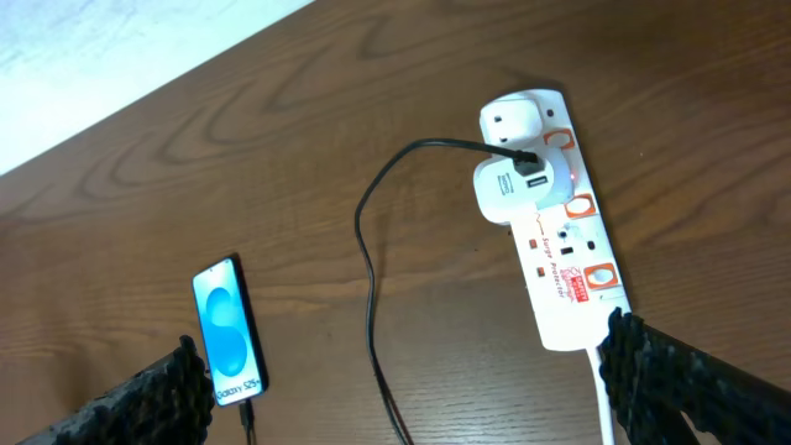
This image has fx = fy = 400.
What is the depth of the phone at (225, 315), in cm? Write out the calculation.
Physical size ≈ 15.6 cm
Opposite edges: (215, 264), (243, 398)
Apparent size = √((243 − 215)² + (398 − 264)²) = 137 px
Depth = focal length × physical size / apparent size = 400 × 15.6 / 137 = 45.5 cm
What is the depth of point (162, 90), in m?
0.574
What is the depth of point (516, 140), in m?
0.322
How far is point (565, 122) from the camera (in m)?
0.316
